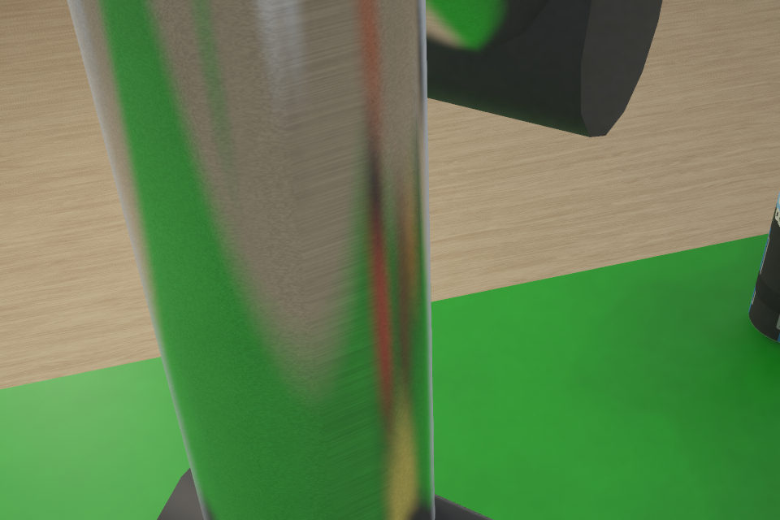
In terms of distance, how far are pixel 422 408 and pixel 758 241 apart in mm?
513

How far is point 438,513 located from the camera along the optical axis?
0.346m

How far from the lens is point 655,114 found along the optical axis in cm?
218.4

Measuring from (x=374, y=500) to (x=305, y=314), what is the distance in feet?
0.265

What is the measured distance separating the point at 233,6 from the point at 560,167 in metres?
1.877

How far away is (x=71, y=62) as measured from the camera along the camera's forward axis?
2.498m

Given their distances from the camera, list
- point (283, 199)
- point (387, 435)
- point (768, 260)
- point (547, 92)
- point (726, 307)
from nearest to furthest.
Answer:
point (283, 199) → point (387, 435) → point (547, 92) → point (768, 260) → point (726, 307)

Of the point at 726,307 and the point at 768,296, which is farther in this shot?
the point at 726,307

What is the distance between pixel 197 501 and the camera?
0.349 metres

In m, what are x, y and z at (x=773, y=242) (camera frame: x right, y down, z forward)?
(0.241, -0.011, 0.594)

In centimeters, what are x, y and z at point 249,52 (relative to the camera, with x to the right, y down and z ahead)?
(-2.8, -4.1, 18.5)

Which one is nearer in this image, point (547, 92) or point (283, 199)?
point (283, 199)

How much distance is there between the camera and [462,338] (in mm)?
637

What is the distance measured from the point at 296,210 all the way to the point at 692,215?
69.19 inches

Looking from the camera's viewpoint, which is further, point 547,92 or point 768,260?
point 768,260

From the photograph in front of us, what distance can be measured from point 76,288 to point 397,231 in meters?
1.601

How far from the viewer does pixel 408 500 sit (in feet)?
0.971

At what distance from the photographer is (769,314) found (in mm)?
614

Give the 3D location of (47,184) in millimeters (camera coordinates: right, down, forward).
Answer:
(-731, -162, 2018)

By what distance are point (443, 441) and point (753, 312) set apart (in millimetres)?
232

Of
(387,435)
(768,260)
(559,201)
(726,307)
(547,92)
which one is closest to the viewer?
(387,435)

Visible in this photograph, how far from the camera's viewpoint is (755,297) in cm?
62.6

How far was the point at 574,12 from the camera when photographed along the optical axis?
1.117 ft
